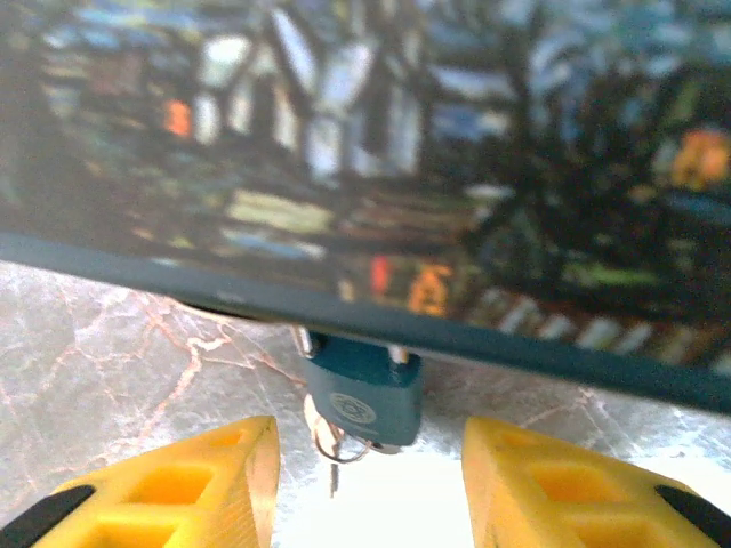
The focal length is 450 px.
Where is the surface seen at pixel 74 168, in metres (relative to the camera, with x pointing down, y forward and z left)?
(-0.009, 0.039, 0.026)

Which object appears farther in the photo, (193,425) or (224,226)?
(193,425)

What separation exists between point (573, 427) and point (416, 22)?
9.6 centimetres

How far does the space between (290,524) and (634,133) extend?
0.428 ft

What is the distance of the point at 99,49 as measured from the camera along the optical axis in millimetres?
37

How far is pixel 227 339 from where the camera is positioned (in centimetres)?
12.5

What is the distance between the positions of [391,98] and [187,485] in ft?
0.231

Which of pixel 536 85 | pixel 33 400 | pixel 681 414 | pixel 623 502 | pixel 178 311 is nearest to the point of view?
pixel 536 85

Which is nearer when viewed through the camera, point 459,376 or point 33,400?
point 459,376

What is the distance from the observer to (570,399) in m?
0.098

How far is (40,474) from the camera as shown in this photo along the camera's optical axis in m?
0.153

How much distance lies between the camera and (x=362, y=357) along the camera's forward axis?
3.20 inches

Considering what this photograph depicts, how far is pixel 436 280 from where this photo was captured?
3.0cm

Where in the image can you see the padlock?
[363, 397]

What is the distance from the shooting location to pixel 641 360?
2.7cm

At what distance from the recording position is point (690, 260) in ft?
0.084

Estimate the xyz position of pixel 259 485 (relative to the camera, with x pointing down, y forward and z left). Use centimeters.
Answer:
(3.8, 7.9, 2.0)
